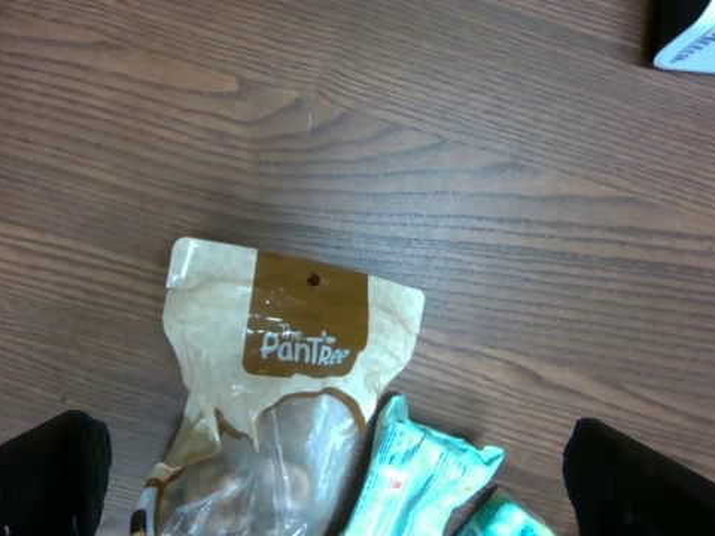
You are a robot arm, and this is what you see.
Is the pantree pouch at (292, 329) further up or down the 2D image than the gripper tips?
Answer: up
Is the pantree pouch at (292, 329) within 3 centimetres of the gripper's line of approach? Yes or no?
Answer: no
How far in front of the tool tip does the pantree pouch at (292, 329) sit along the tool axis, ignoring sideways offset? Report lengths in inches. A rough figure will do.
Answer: approx. 6 inches
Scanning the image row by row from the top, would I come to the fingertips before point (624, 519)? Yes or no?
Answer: yes
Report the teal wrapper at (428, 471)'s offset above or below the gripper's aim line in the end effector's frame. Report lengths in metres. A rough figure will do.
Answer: 0.15 metres down
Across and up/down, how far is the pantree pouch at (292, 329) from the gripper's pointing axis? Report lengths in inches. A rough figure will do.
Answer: 1 inch to the left, 3 inches down
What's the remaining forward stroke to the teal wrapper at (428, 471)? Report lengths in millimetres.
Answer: approx. 128 millimetres
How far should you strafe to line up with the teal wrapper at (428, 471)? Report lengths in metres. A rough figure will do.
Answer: 0.06 metres to the right
